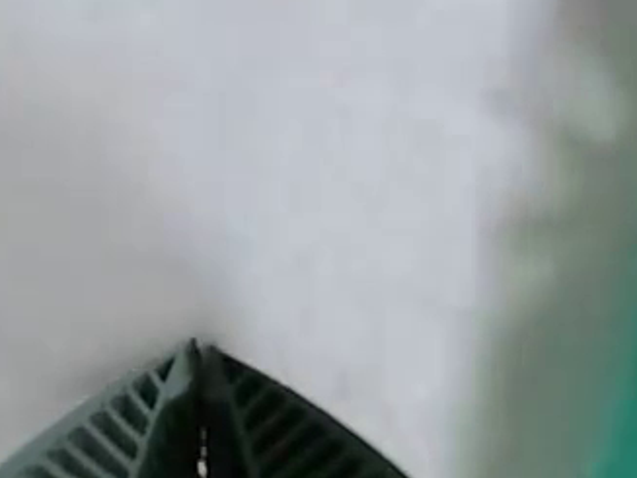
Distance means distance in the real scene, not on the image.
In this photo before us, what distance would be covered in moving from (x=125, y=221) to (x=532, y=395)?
0.072 meters

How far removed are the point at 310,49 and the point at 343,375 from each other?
54mm

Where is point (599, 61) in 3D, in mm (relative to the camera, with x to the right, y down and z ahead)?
(40, -25, 127)

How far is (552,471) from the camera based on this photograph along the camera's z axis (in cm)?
15.5

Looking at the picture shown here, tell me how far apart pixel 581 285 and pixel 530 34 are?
4.1cm

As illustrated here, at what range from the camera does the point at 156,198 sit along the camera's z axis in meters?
0.130

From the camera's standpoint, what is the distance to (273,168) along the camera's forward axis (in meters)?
0.132

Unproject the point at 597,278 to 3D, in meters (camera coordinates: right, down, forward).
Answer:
(0.043, 0.006, 0.141)

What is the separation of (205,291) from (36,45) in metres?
0.045

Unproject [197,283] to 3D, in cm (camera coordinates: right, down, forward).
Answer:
(-1.9, 0.7, 13.7)

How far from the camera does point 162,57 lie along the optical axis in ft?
0.399

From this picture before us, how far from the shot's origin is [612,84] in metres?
0.129

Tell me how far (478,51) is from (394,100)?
14mm

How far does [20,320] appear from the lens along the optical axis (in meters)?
0.139

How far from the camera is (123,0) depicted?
11.8 cm

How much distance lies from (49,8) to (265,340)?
6.1 cm

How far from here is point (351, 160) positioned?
0.132m

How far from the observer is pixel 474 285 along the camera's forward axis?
0.141 meters
